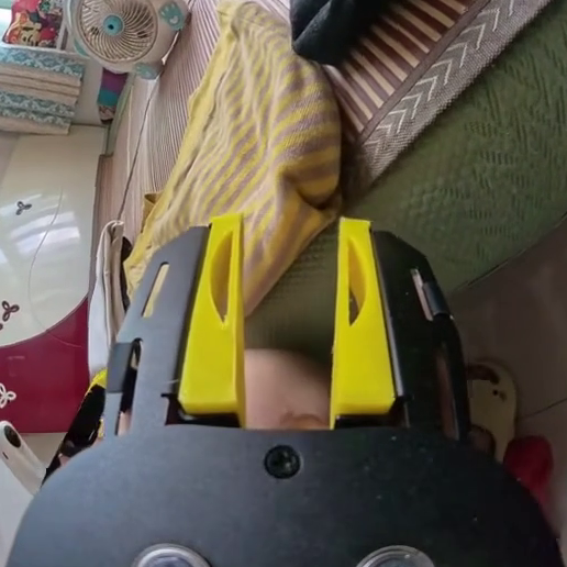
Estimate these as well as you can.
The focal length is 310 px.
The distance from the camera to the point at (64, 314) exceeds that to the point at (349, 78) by one hundred three centimetres.
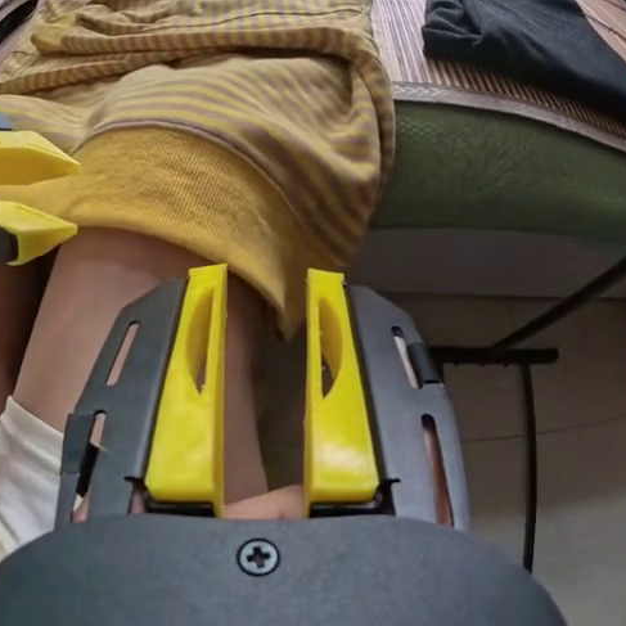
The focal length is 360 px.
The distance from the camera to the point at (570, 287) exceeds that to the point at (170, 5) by forty-four centimetres.
